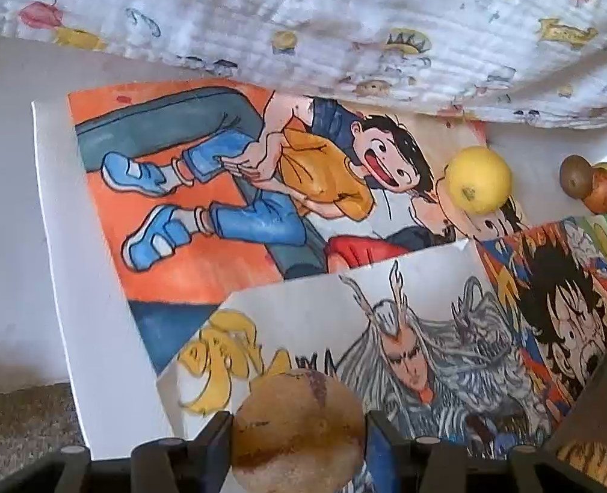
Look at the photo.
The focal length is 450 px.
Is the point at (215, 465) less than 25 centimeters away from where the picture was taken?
yep
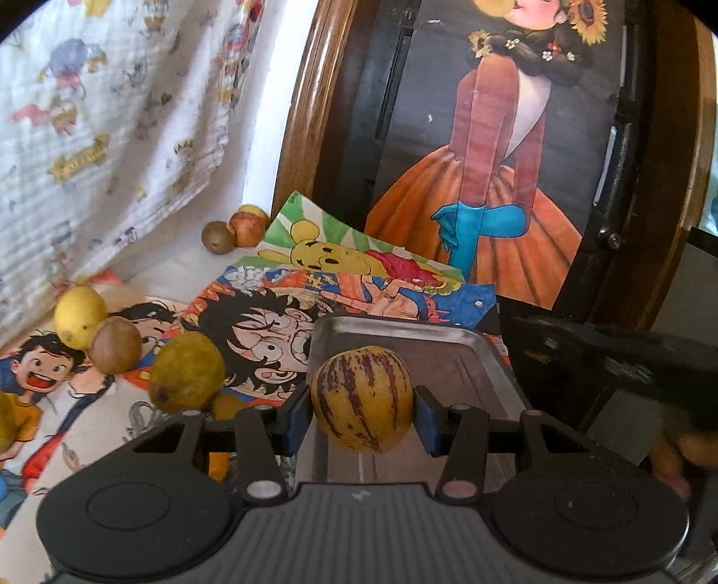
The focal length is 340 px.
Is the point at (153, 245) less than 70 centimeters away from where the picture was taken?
yep
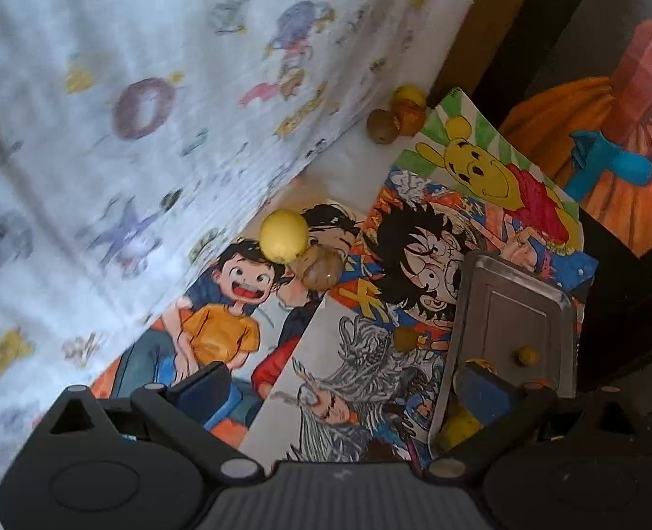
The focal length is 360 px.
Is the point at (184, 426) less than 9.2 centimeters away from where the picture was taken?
yep
